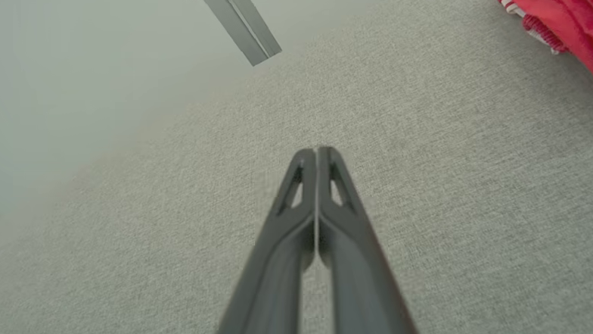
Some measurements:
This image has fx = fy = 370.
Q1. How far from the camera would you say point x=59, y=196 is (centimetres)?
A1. Close to 50.5 cm.

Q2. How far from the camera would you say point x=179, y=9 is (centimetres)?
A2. Close to 72.0 cm.

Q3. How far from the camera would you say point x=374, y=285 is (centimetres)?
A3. Close to 6.8 cm.

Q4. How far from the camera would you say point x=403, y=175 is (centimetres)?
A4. Close to 22.5 cm.

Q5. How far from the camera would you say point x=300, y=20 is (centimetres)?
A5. Close to 74.2 cm.

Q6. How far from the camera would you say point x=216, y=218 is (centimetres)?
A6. Close to 28.6 cm.

